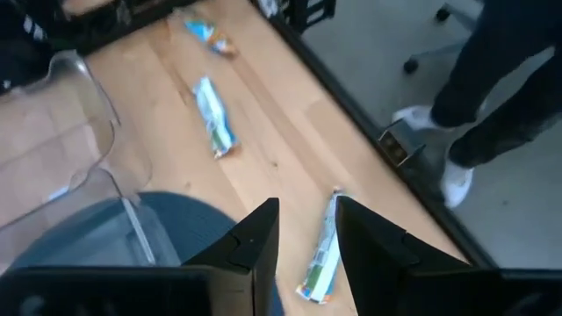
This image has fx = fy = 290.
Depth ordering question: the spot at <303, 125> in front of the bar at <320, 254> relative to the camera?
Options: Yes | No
No
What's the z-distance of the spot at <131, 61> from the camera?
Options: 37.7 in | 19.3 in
19.3 in
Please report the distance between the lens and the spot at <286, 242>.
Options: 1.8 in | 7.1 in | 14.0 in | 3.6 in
14.0 in
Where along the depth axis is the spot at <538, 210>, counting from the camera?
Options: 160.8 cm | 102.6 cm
102.6 cm
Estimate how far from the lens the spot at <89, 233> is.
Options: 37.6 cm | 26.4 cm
37.6 cm
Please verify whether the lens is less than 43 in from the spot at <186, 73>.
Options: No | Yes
Yes
